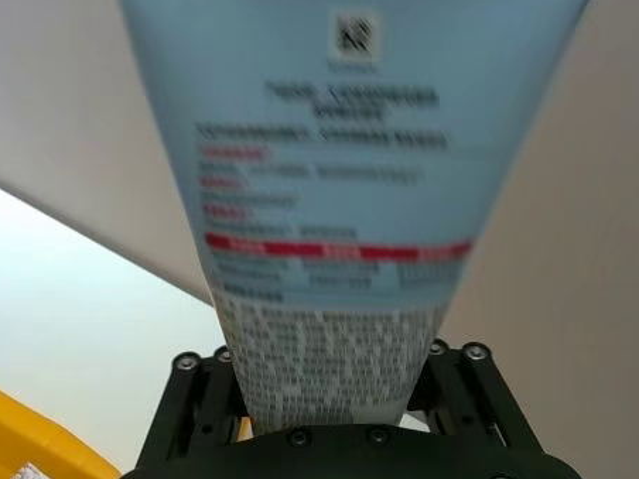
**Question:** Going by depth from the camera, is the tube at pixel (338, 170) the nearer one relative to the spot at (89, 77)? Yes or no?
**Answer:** yes

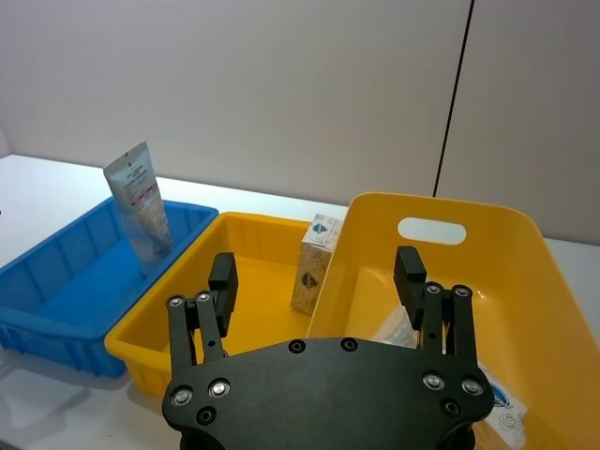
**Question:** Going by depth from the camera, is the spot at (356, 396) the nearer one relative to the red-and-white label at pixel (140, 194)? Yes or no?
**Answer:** yes

